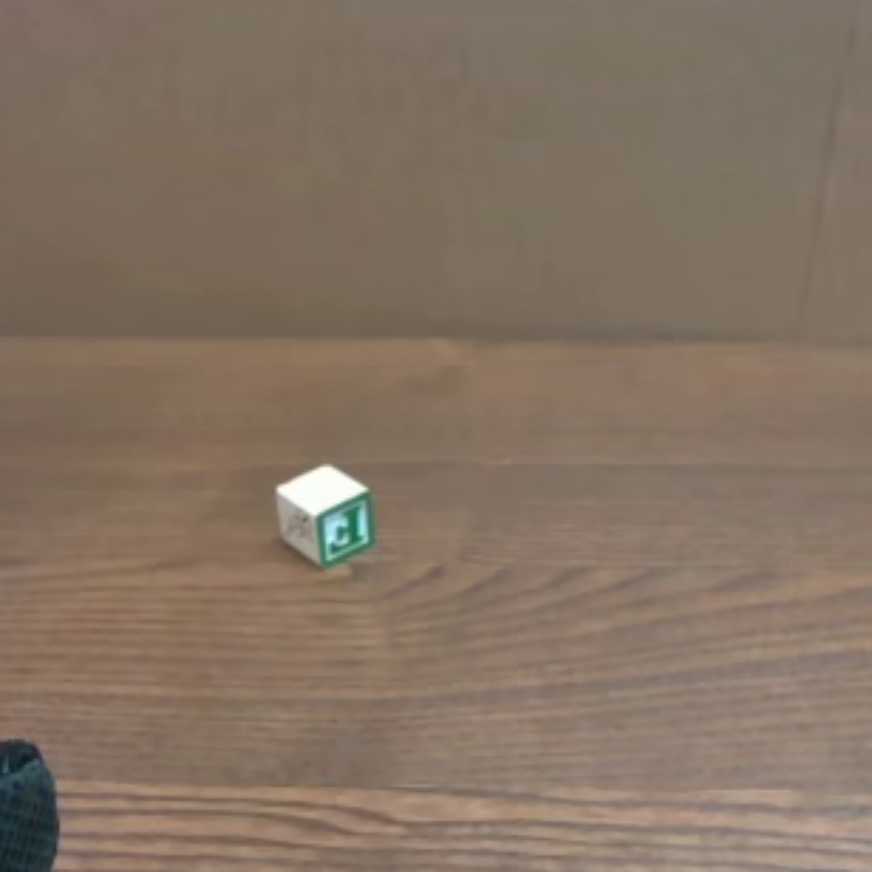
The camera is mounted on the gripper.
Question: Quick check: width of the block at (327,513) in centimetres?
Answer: approx. 4.1 centimeters

